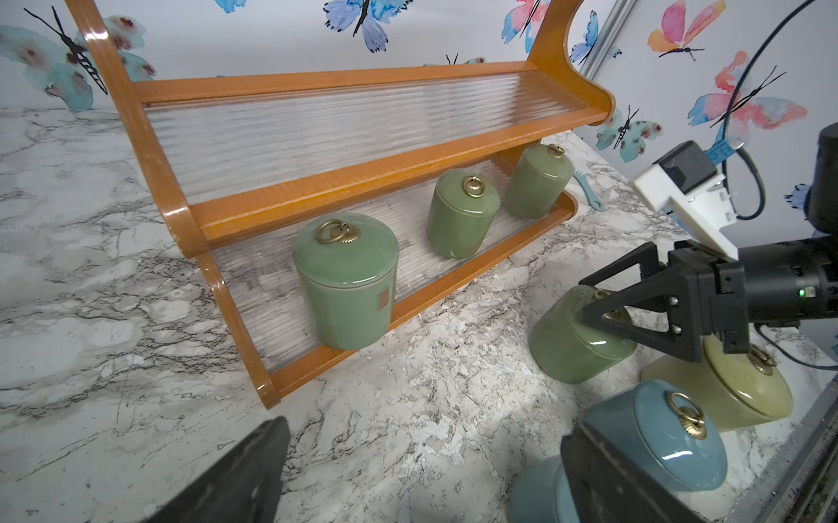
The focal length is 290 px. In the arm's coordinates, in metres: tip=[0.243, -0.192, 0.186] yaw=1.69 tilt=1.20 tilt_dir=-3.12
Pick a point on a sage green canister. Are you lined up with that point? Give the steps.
Sage green canister: at (574, 351)
Spot straight below the gripper: (369, 494)
Error right in the picture ≈ 0.172 m
Error up in the picture ≈ 0.097 m
Picture right, in the arm's axes = (cos(yaw), sin(yaw)) = (cos(1.69), sin(1.69)) = (-0.119, 0.993)
Picture up, in the arm's axes = (-sin(yaw), cos(yaw)) = (-0.993, -0.119)
Move = error right × picture right + error up × picture up = 0.172 × (-0.119, 0.993) + 0.097 × (-0.993, -0.119) = (-0.117, 0.159) m
Target = tip + move = (0.243, -0.192) + (-0.117, 0.159) = (0.126, -0.033) m
Length of the move = √((-0.117)² + 0.159²) = 0.197 m
Lined up (within 0.02 m)? 0.197 ≥ 0.02, so no
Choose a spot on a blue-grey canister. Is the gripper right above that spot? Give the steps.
Blue-grey canister: at (650, 420)
Spot straight below the gripper: (369, 494)
Error right in the picture ≈ 0.205 m
Error up in the picture ≈ 0.040 m
Picture right, in the arm's axes = (cos(yaw), sin(yaw)) = (cos(1.69), sin(1.69)) = (-0.119, 0.993)
Picture up, in the arm's axes = (-sin(yaw), cos(yaw)) = (-0.993, -0.119)
Move = error right × picture right + error up × picture up = 0.205 × (-0.119, 0.993) + 0.040 × (-0.993, -0.119) = (-0.064, 0.199) m
Target = tip + move = (0.243, -0.192) + (-0.064, 0.199) = (0.179, 0.007) m
Length of the move = √((-0.064)² + 0.199²) = 0.209 m
Lined up (within 0.02 m)? 0.209 ≥ 0.02, so no
